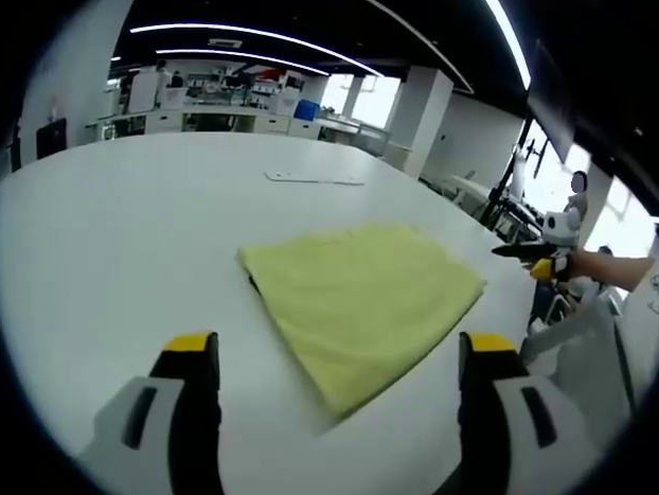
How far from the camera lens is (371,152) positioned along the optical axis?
2.72 meters

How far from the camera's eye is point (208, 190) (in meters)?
0.37

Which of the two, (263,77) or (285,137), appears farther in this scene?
(263,77)

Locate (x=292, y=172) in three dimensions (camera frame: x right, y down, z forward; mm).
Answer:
(-98, -200, 568)

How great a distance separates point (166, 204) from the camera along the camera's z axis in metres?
0.30

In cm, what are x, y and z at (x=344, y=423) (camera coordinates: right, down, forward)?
(1.1, 14.2, 13.8)

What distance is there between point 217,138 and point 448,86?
504.3cm

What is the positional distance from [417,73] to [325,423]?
5.40 m

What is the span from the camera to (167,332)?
15.3cm

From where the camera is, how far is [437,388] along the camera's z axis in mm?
177

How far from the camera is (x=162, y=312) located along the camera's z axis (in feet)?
0.54

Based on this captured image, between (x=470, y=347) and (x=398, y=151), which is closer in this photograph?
(x=470, y=347)

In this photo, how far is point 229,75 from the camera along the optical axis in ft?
14.66

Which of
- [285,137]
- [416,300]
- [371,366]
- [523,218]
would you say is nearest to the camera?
[371,366]

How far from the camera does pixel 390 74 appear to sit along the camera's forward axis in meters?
4.63

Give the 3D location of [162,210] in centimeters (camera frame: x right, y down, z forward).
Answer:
(-27.1, -5.7, 28.5)

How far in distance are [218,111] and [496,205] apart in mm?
2493

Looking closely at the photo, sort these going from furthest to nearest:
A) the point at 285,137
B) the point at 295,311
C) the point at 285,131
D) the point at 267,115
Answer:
the point at 285,131
the point at 267,115
the point at 285,137
the point at 295,311

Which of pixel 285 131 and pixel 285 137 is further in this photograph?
pixel 285 131

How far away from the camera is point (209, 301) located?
7.75 inches

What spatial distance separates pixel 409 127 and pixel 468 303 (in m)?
4.70

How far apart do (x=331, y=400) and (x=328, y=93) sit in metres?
8.02

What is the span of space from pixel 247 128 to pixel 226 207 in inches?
95.12
